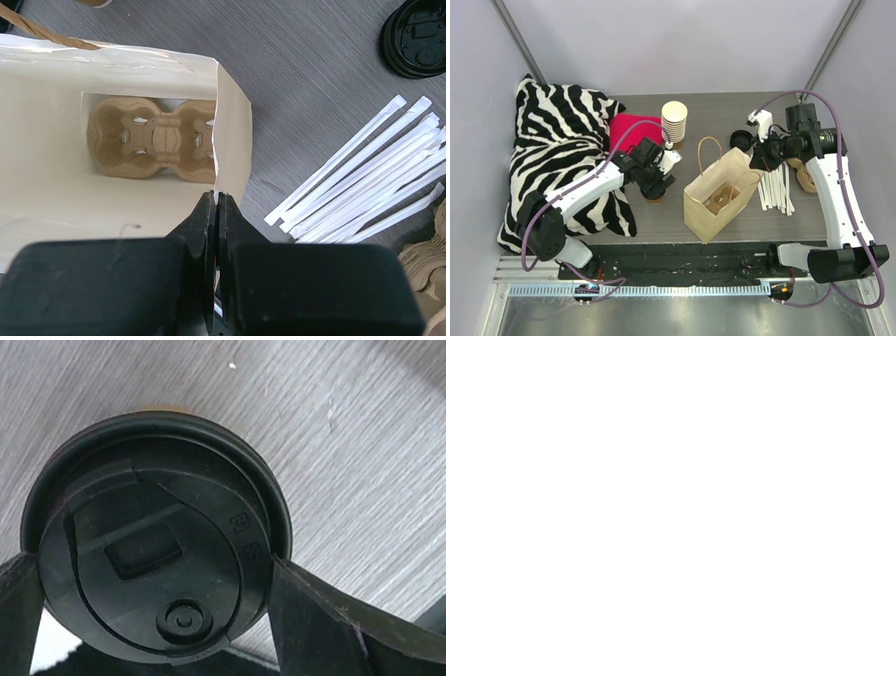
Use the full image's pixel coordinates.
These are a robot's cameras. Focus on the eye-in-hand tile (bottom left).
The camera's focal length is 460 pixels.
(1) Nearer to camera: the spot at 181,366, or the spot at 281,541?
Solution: the spot at 281,541
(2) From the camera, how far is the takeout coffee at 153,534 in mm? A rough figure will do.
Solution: ~136 millimeters
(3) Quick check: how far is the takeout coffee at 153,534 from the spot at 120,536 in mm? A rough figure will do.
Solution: ~10 millimeters
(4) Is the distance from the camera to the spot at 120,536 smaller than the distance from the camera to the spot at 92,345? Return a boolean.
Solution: true
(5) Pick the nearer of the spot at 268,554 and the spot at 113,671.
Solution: the spot at 268,554
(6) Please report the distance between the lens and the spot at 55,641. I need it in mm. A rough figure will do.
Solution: ~254 millimeters
